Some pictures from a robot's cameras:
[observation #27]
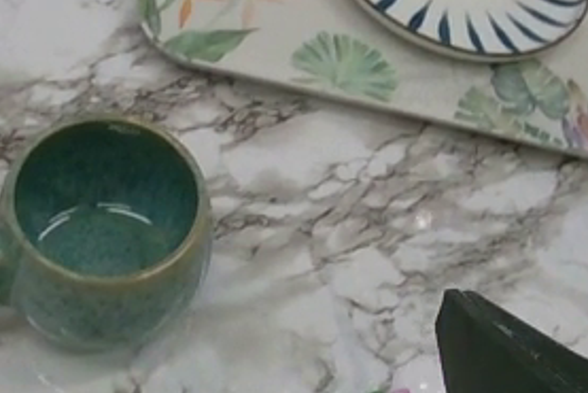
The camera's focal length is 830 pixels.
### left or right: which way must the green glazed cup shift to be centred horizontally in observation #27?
right

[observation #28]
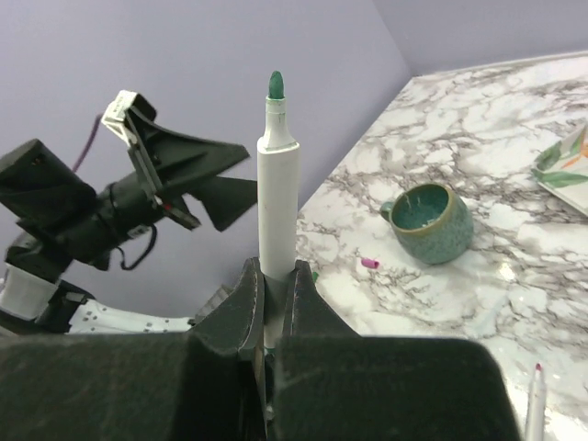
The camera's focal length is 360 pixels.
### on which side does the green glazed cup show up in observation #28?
right

